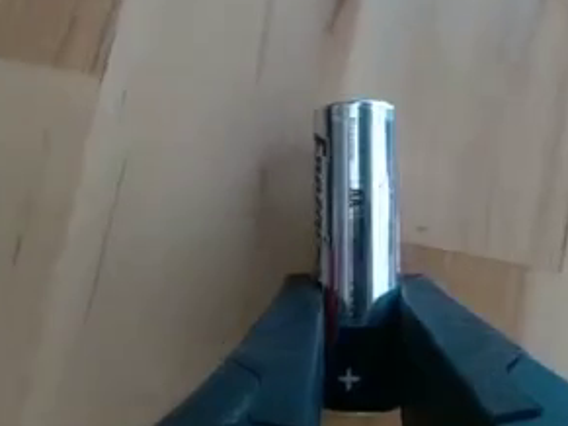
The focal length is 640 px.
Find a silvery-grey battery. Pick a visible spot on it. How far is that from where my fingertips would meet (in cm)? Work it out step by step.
Where the fingertips would meet: at (360, 304), depth ≈ 10.9 cm
Silvery-grey battery: at (354, 126), depth ≈ 9.1 cm
Forward = object depth − fingertip depth = 9.1 − 10.9 = -1.8 cm
Right of the fingertips ≈ -0.3 cm
Down from the fingertips ≈ -2.9 cm
Straight-line distance = √(forward² + right² + down²) = √((-1.8)² + (-0.3)² + (-2.9)²) = 3.4 cm
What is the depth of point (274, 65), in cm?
9.9
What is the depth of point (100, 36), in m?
0.100
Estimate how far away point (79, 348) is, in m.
0.097
